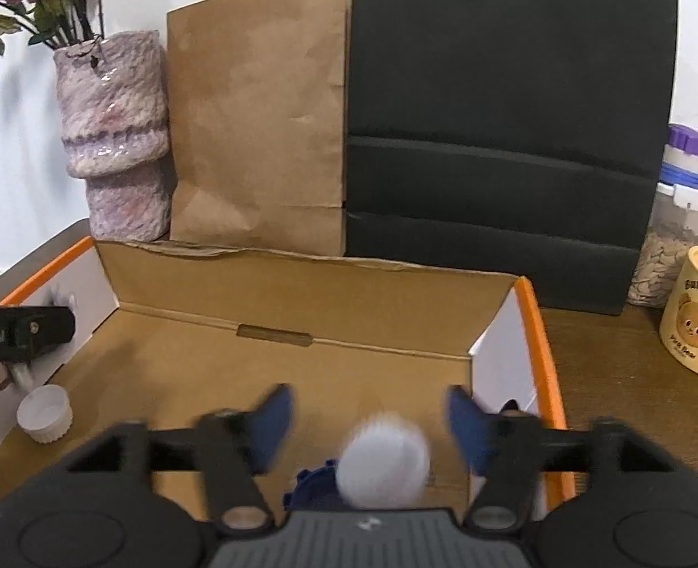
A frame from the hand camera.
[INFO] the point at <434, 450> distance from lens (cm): 21.9
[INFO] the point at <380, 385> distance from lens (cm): 26.3
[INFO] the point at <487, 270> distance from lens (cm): 33.8
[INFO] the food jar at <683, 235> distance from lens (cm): 28.2
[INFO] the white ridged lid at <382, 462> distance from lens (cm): 11.8
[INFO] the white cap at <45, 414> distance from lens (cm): 21.0
